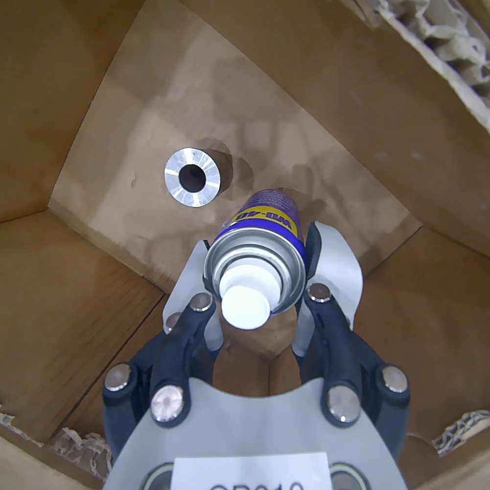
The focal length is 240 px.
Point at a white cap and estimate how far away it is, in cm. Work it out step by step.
Pixel: (251, 284)
Endpoints: (245, 329), (254, 257)
Span in pixels = √((254 − 245)² + (329 − 257)²) = 73 px
Actual span ≈ 2.5 cm
Distance from the camera = focal length × actual span / span in pixels = 240 × 2.5 / 73 = 8.2 cm
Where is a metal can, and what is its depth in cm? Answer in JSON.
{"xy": [255, 259], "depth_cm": 9.1}
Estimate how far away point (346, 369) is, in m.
0.064
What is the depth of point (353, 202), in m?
0.209
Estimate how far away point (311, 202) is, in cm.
21.1
